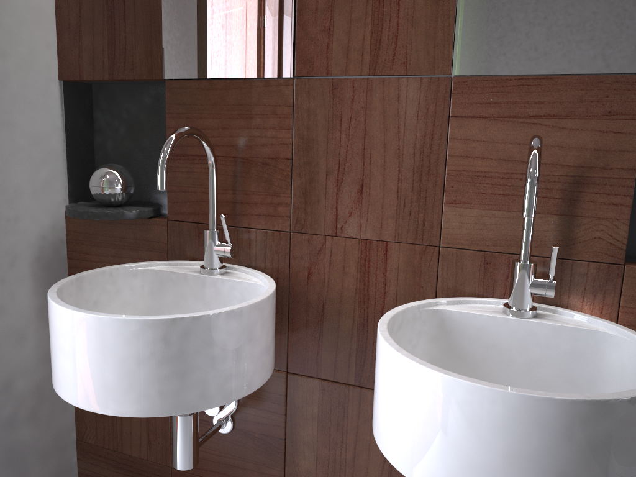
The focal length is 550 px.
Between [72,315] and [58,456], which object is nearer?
[72,315]

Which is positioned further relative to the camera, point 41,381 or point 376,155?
point 41,381

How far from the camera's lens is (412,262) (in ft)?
3.56

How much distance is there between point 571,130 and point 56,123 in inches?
45.4

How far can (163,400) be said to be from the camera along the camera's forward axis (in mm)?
882

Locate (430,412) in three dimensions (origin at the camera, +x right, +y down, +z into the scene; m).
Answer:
(0.14, 0.22, 0.70)

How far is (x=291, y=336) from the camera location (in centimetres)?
121

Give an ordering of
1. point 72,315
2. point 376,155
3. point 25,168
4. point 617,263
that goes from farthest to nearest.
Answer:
point 25,168, point 376,155, point 617,263, point 72,315

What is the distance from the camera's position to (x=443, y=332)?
1.00 meters

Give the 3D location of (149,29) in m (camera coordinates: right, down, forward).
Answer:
(-0.37, -0.47, 1.23)

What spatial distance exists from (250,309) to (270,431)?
0.45 metres

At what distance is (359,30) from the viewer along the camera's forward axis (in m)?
1.05

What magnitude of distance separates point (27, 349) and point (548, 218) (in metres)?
1.21

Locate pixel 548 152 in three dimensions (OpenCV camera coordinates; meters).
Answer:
(0.40, -0.15, 0.96)

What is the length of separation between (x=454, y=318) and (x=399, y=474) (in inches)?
15.9

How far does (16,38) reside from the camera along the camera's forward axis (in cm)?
123

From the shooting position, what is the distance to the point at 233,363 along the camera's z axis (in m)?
0.93

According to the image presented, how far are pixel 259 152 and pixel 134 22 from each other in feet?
1.39

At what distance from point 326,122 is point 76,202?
735 mm

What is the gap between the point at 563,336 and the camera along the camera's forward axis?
3.03 feet

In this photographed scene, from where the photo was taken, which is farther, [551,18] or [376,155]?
[376,155]

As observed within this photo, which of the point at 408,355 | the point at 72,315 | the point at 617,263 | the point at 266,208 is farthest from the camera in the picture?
the point at 266,208

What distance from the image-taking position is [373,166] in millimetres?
1085
